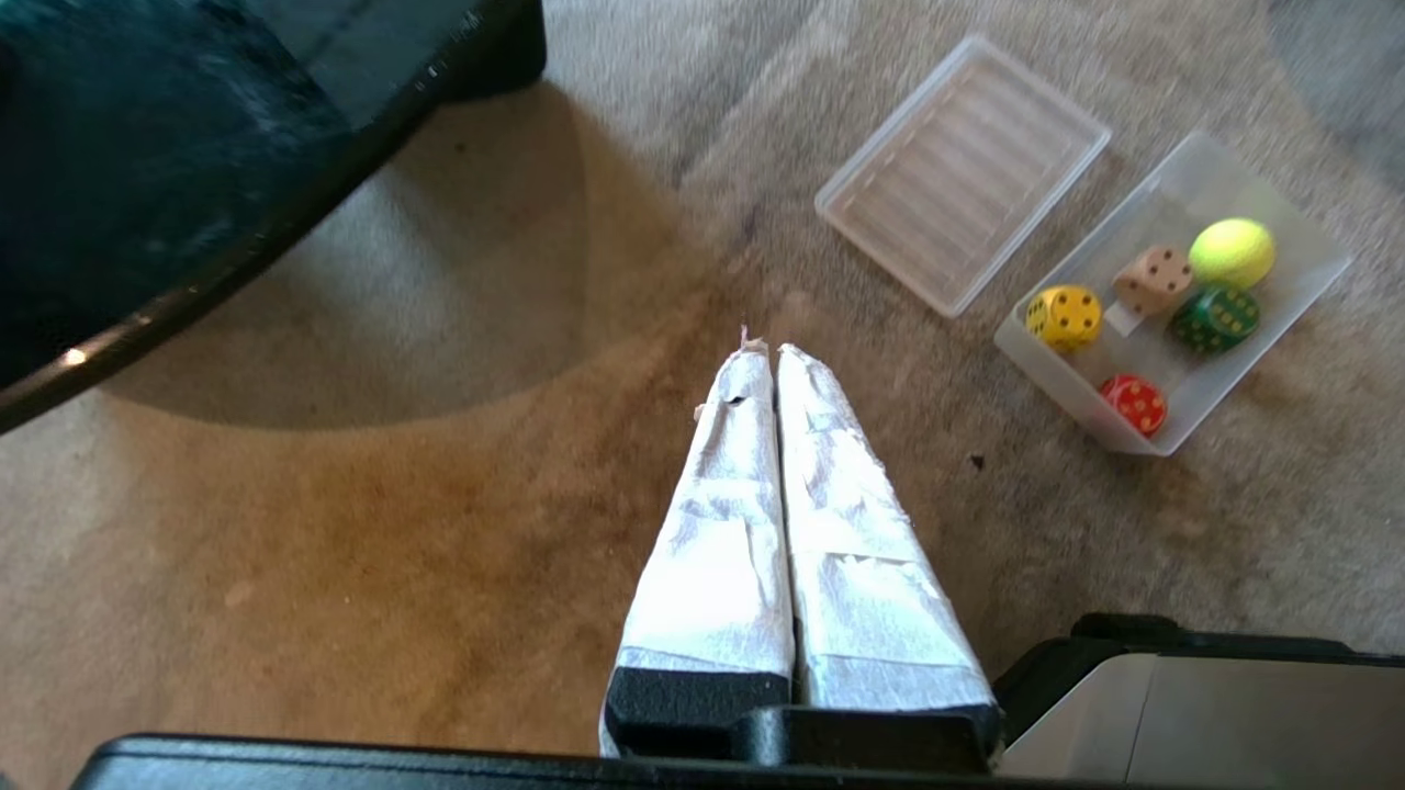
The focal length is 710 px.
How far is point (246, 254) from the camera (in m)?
0.254
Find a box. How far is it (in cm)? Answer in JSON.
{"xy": [1306, 274], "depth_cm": 65.4}
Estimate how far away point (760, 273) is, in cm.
71.8
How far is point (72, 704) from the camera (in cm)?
64.7
